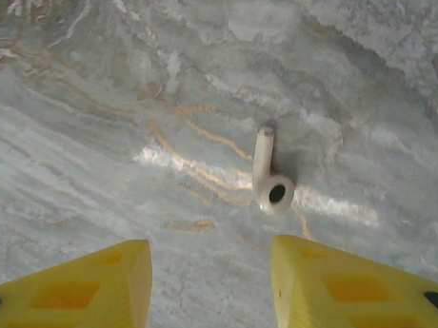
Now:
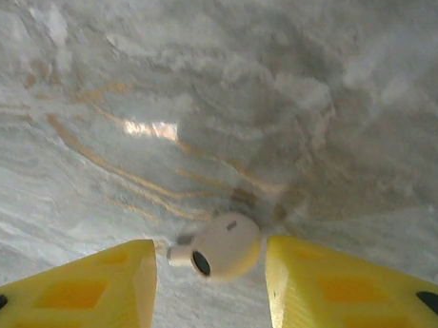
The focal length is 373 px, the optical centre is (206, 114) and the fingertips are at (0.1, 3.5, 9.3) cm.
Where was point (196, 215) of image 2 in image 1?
[238, 202]
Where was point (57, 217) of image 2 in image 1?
[131, 195]
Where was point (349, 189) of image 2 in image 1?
[346, 193]
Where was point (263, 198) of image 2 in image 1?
[288, 193]
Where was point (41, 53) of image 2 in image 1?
[157, 79]
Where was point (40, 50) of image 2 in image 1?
[156, 77]
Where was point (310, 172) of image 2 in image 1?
[322, 178]
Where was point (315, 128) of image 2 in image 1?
[329, 150]
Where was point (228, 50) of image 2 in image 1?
[282, 95]
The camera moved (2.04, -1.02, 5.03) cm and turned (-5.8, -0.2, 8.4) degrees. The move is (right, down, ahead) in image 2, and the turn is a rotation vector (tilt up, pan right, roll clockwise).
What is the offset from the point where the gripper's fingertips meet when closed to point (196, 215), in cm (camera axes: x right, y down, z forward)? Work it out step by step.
In image 1: (238, 202)
Lens distortion: small
With the camera's turn undone = (238, 202) rotated by (5.8, 0.2, -8.4) degrees = (248, 158)
Disparity in y = 158 - 215 = -57 px
Pixels from centre = 158 - 114 = 44 px
Depth = (focal length * move down - pixels from centre * move ahead) / disparity = (373 * (-1.02) - 44 * 5.03) / (-57) = (-380.46 - 221.32) / (-57) = -601.78 / (-57) = 10.6 cm
Right of the camera = (x - centre x) * depth / focal length = (196 - 206) * 10.6 / 373 = -0.3 cm
Down from the camera = (y - centre y) * depth / focal length = (215 - 114) * 10.6 / 373 = 2.9 cm
From the fingertips = (right, down, depth) - fingertips = (-0.3, 2.9, 10.6) - (0.1, 3.5, 9.3) = (-0.4, -0.6, 1.3) cm
Is that point where the fingertips would close? maybe
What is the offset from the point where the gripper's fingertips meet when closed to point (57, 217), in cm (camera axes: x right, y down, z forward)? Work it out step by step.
In image 1: (131, 195)
Lens distortion: small
With the camera's turn undone = (131, 195) rotated by (5.8, 0.2, -8.4) degrees = (143, 166)
Disparity in x = 143 - 57 = 86 px
Pixels from centre = 143 - 206 = -63 px
Depth = (focal length * move right - pixels from centre * move ahead) / disparity = (373 * 2.04 - (-63) * 5.03) / 86 = (760.92 - (-316.89)) / 86 = 1077.81 / 86 = 12.5 cm
Right of the camera = (x - centre x) * depth / focal length = (57 - 206) * 12.5 / 373 = -5.0 cm
Down from the camera = (y - centre y) * depth / focal length = (217 - 114) * 12.5 / 373 = 3.5 cm
From the fingertips = (right, down, depth) - fingertips = (-5.0, 3.5, 12.5) - (0.1, 3.5, 9.3) = (-5.1, 0.0, 3.2) cm
Is that point where the fingertips would close? no
